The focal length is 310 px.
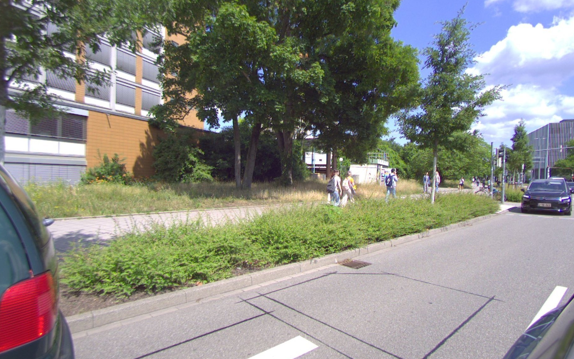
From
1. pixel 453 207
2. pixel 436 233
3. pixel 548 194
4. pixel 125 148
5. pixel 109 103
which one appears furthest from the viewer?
pixel 109 103

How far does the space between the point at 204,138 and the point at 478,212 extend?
20520mm

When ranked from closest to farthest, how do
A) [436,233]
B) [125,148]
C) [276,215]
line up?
[276,215] < [436,233] < [125,148]

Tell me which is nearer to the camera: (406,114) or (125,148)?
(406,114)

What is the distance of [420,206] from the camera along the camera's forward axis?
908 cm

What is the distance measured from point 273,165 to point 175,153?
811 centimetres

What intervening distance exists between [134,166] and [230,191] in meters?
10.1

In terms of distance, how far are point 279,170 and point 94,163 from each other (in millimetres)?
13349

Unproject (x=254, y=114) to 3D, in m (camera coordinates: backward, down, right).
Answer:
(-14.21, -2.82, -1.51)

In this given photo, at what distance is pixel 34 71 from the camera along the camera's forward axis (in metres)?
3.96

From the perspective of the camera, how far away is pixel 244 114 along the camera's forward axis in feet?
42.5

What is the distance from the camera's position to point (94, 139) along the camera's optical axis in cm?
1921

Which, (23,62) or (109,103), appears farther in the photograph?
(109,103)

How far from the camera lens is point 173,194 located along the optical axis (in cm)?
1292

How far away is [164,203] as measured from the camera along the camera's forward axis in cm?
1137

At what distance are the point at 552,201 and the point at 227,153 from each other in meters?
21.4

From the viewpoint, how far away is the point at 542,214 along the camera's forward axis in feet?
45.0

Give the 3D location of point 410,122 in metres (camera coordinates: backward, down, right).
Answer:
(-11.59, -2.02, 4.53)

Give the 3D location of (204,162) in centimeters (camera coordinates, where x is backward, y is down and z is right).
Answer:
(-2465, -126, -651)

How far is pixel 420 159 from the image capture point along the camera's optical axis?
149ft

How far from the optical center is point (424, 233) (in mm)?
8418

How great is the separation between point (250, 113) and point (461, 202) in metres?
8.91

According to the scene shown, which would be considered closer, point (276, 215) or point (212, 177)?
point (276, 215)
